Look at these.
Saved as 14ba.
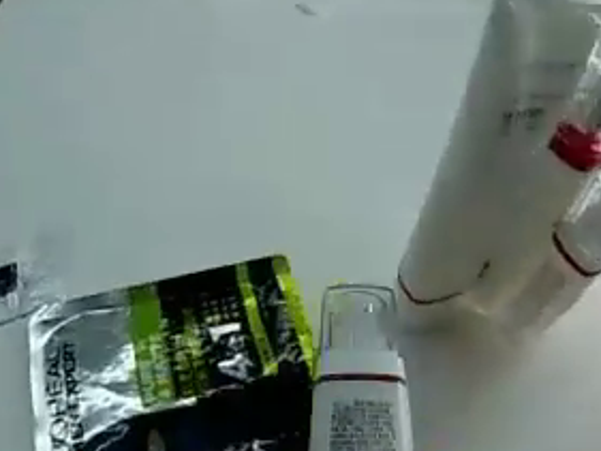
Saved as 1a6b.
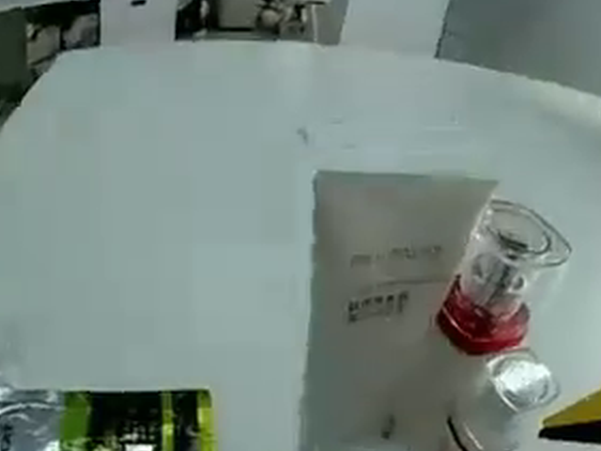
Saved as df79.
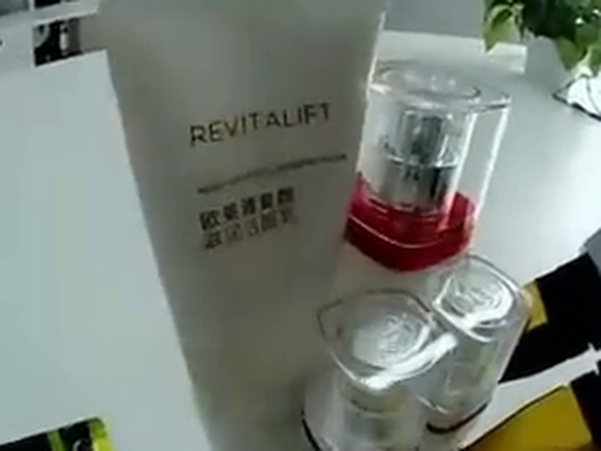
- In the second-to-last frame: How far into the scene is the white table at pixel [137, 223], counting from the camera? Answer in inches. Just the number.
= 15.8
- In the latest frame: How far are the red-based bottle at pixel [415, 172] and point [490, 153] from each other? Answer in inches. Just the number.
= 17.7
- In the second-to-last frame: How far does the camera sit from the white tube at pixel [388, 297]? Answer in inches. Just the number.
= 5.7
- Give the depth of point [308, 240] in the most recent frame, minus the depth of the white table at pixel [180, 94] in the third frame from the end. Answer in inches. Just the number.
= -11.0
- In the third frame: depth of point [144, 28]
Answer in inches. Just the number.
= 2.7
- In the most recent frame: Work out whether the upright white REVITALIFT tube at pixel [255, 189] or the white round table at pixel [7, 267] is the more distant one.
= white round table
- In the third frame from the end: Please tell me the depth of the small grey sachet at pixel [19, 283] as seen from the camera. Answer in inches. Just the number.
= 9.6
